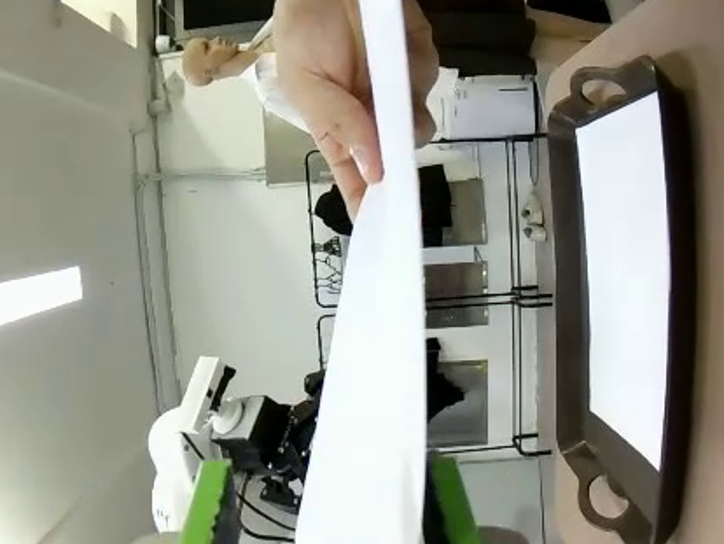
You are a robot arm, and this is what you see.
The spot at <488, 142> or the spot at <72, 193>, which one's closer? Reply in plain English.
The spot at <72, 193>.
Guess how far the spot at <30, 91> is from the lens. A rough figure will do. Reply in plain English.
I'd say 9 feet.
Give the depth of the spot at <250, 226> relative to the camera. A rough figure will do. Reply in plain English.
Depth: 15 feet.
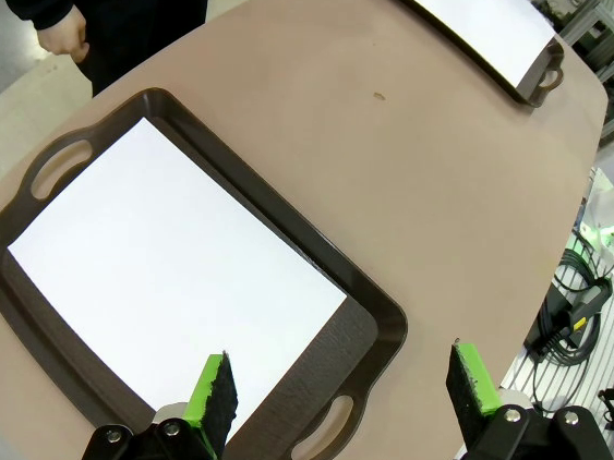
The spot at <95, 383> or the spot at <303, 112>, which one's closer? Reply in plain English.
The spot at <95, 383>.
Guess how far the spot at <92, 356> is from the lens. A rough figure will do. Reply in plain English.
I'd say 1 foot.
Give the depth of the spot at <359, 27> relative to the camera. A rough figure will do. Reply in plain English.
Depth: 2 feet.
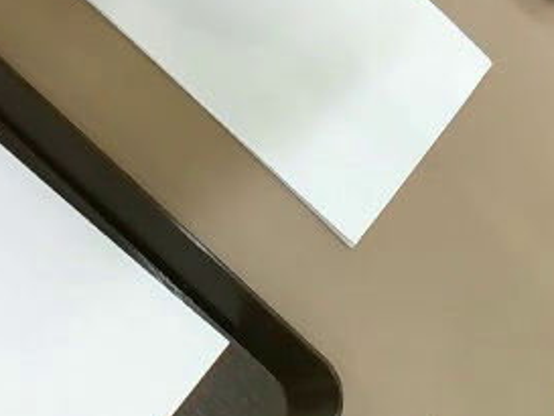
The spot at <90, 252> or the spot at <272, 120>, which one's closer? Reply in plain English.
The spot at <90, 252>.
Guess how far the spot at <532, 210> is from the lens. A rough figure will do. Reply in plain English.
I'd say 2 feet.
